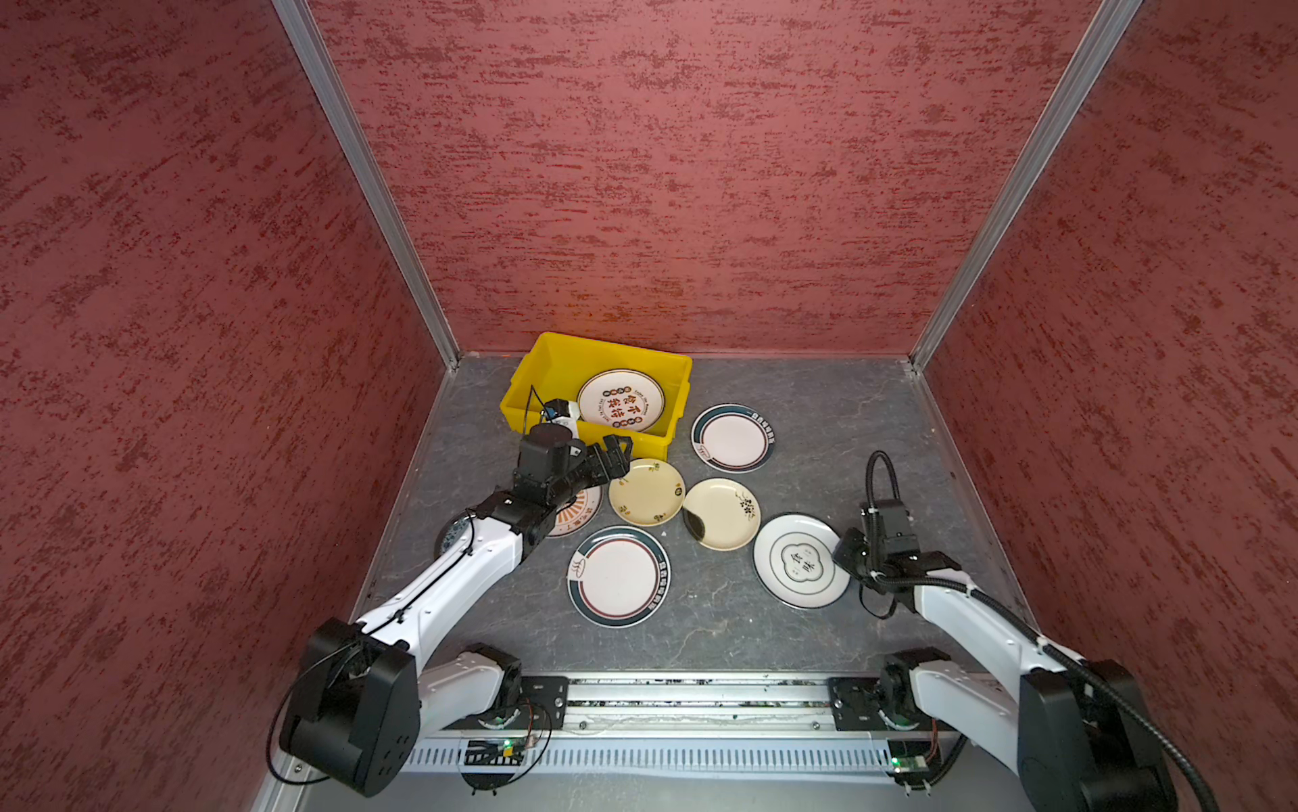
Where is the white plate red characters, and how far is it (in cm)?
(620, 399), 113.0 cm
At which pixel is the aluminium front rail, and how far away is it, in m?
(600, 705), 0.763 m
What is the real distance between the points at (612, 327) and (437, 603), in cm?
84.3
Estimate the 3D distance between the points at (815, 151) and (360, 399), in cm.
95.2
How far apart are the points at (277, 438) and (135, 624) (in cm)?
26.3
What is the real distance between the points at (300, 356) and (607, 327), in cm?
63.2
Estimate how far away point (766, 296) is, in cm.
113.9
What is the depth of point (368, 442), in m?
0.938
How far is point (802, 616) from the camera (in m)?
0.847
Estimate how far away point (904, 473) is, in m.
1.041
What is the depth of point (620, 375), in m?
1.163
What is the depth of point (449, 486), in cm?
100.5
